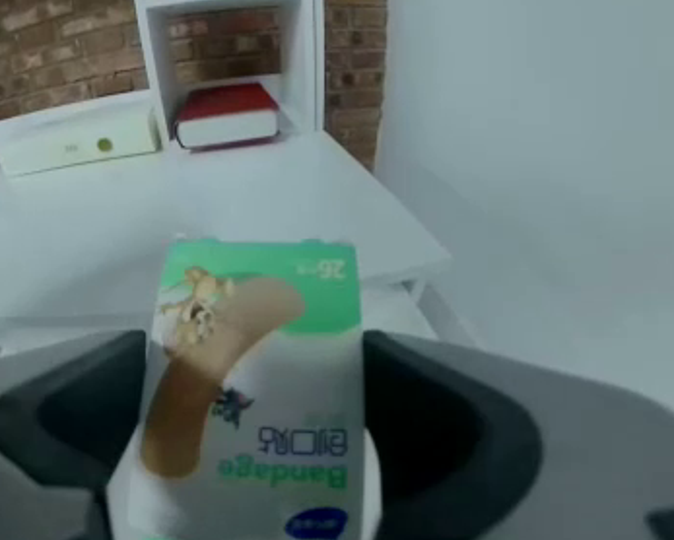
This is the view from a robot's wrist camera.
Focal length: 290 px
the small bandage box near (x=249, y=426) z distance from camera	3.2 inches
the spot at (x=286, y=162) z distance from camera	16.1 inches
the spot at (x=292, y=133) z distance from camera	19.4 inches
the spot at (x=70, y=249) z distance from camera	9.1 inches
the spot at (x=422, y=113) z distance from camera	26.9 inches
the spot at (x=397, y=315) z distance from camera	12.2 inches
